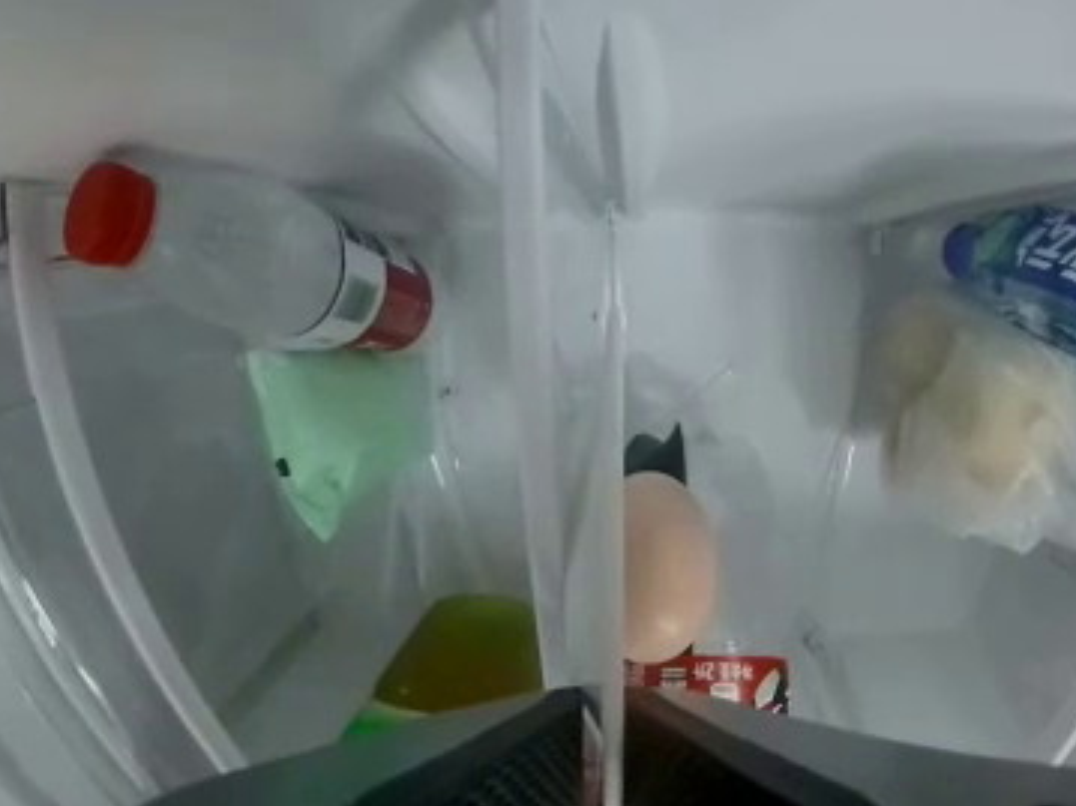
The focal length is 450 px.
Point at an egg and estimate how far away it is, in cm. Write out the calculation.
Position in the image: (666, 531)
Endpoints: (671, 480), (671, 654)
Span in the image = 654 - 480 = 174 px
True span ~ 5.4 cm
Depth = focal length * true span / span in the image = 450 * 5.4 / 174 = 14.0 cm
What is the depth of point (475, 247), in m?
0.320
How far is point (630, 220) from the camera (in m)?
0.309
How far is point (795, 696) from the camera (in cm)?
36.7
